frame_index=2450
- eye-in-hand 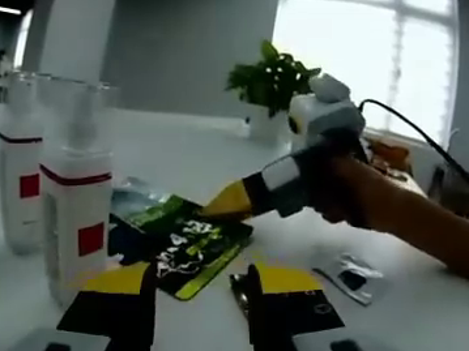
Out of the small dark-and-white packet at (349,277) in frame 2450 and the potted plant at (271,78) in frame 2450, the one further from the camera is the potted plant.
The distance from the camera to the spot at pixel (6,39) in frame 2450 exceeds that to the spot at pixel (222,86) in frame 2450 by 679 millimeters.
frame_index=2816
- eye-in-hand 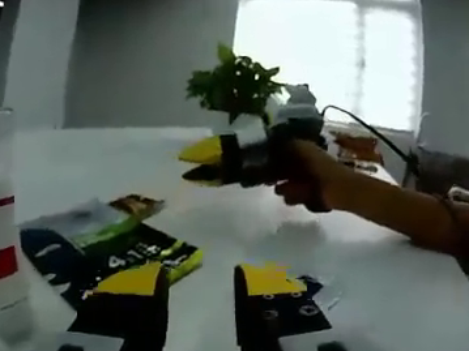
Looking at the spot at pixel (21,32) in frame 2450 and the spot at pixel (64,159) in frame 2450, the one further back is the spot at pixel (21,32) in frame 2450.
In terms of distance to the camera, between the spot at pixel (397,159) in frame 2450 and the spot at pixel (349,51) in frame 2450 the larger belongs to the spot at pixel (349,51) in frame 2450.
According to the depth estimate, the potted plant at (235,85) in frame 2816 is 920 millimeters from the camera.
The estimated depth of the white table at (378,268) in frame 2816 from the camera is 240 millimeters.
